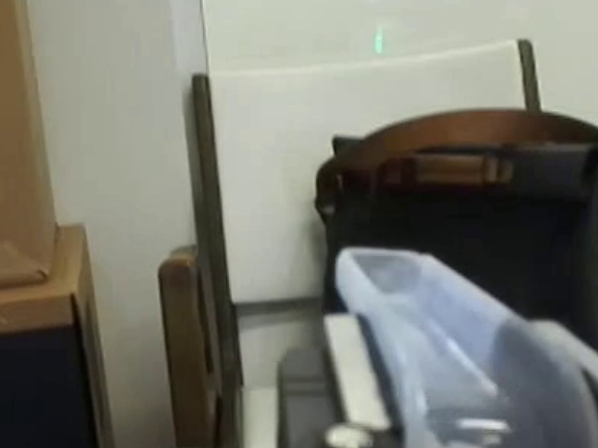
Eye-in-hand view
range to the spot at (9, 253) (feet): 3.7
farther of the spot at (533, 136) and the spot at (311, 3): spot at (311, 3)
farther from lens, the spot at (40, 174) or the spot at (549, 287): spot at (549, 287)
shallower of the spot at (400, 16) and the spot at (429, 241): spot at (429, 241)
